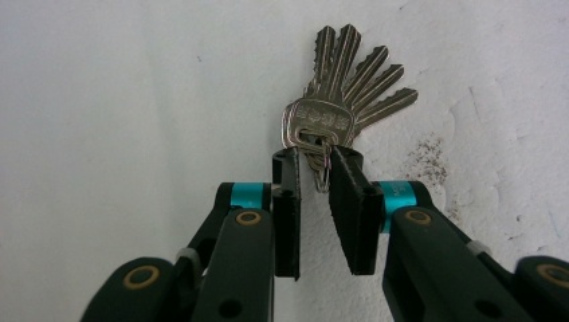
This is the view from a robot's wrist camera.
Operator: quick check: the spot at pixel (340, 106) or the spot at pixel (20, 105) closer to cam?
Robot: the spot at pixel (340, 106)
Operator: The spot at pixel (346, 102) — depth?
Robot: 114 mm
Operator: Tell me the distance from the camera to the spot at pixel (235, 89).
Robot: 128 mm
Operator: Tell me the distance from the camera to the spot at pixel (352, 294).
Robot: 118 mm
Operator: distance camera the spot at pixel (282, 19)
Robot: 126 mm
